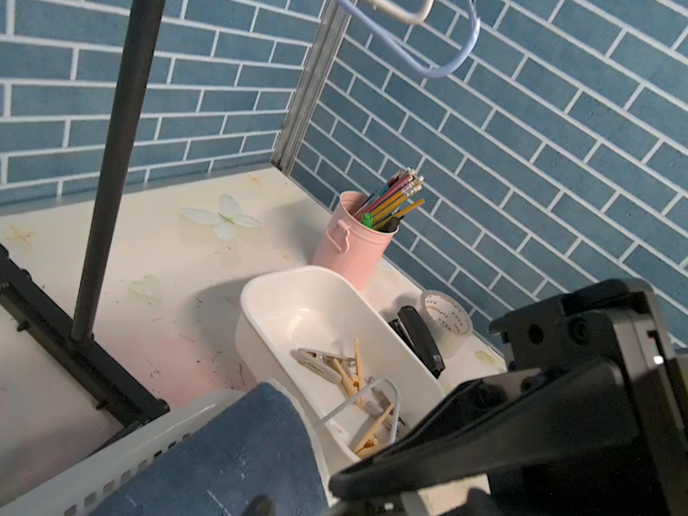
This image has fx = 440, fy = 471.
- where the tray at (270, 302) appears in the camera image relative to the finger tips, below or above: above
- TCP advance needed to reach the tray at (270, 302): 375 millimetres
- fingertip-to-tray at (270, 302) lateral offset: left 115 millimetres
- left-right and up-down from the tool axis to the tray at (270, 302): left 115 millimetres; down 203 millimetres
